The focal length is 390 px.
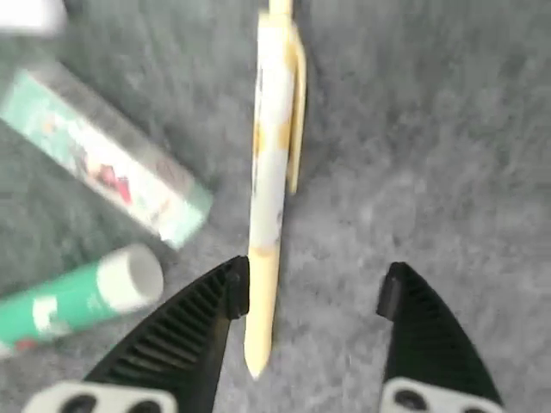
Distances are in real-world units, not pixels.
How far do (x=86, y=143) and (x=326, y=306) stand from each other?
4.12 inches

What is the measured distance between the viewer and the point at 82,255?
0.479ft

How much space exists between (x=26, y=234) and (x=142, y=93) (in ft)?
0.24

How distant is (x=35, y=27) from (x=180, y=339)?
0.298 feet

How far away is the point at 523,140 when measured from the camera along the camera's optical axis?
12.3cm

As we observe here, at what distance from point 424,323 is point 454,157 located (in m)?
0.06

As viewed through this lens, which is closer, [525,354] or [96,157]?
[96,157]

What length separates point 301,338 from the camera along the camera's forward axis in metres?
0.17

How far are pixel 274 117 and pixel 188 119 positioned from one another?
0.03 m

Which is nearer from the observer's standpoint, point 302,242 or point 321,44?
point 321,44

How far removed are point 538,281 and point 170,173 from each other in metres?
0.14

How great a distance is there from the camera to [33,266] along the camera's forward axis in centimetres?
14.9

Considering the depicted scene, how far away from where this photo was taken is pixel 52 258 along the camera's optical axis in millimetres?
147

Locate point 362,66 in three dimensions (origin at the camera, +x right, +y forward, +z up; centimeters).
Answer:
(2.3, 11.3, 4.1)

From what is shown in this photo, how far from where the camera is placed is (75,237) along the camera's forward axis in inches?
5.60

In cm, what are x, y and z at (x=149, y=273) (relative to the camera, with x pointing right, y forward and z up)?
(-4.8, 13.8, -2.4)

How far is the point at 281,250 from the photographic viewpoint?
144 millimetres

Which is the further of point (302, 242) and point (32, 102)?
point (302, 242)

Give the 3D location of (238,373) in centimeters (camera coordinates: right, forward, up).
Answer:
(-2.1, 17.7, -7.6)

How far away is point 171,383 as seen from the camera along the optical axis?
0.265ft

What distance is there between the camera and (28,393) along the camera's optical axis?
186mm
